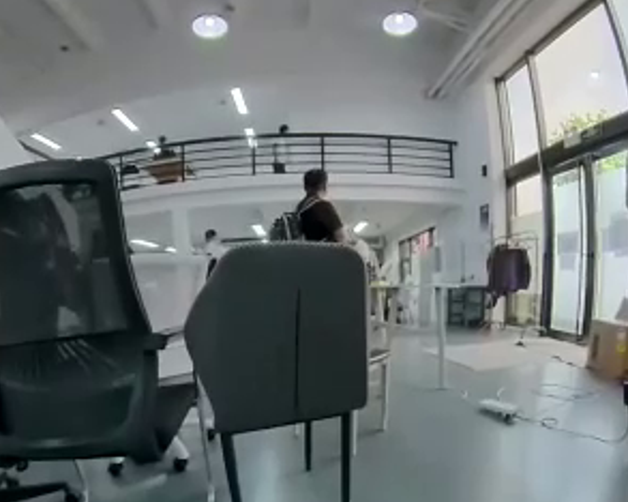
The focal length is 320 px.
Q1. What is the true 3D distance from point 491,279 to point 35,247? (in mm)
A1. Looks like 5000 mm.

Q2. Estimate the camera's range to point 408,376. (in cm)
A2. Point 408,376 sits about 235.7 cm away.

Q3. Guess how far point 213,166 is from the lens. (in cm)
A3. The camera is 545.8 cm from point 213,166.

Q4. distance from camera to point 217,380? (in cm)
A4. I'd estimate 62.0 cm.

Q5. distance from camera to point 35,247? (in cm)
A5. It's roughly 53.0 cm from the lens.

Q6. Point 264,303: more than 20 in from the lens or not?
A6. Yes.

